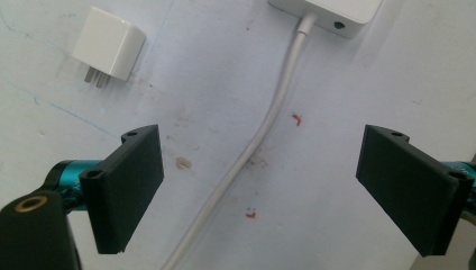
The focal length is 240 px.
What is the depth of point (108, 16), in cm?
21.0
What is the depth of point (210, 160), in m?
0.227
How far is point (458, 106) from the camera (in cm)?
20.3
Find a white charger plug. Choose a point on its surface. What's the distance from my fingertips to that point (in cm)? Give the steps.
Where the fingertips would meet: pixel (258, 151), depth ≈ 11.4 cm
White charger plug: pixel (111, 39), depth ≈ 21.1 cm
Ahead = object depth - fingertip depth = 21.1 - 11.4 = 9.7 cm
Right of the fingertips ≈ -12.0 cm
Down from the fingertips ≈ -9.0 cm
Total distance = sqrt(ahead^2 + right^2 + down^2) = sqrt(9.7^2 + (-12.0)^2 + (-9.0)^2) = 17.9 cm
